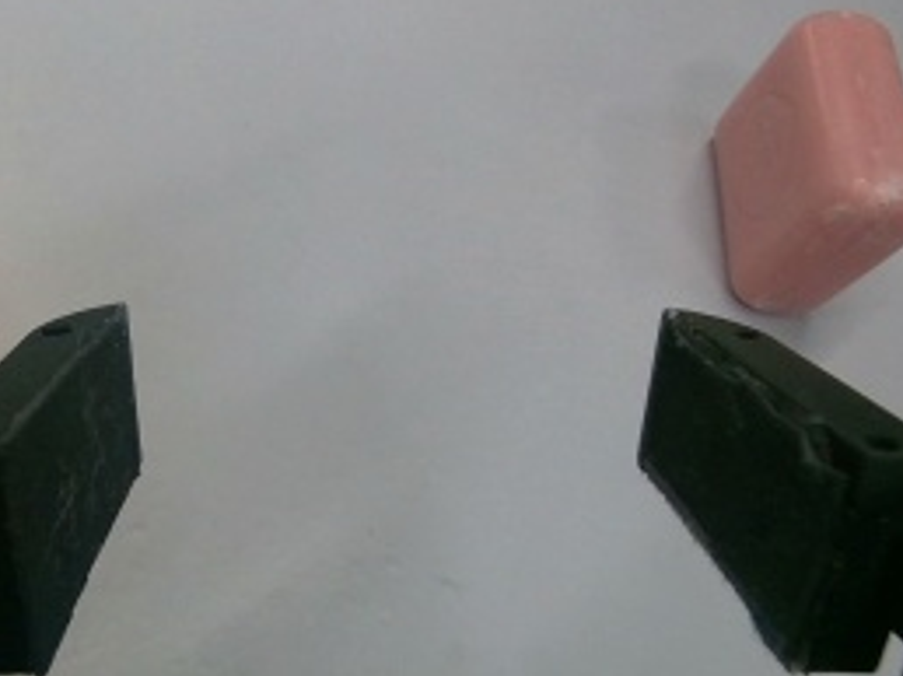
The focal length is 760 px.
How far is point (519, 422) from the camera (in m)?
0.208
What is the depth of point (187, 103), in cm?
24.5
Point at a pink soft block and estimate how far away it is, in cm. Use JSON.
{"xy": [820, 155], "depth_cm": 19.9}
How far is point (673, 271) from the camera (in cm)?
23.7
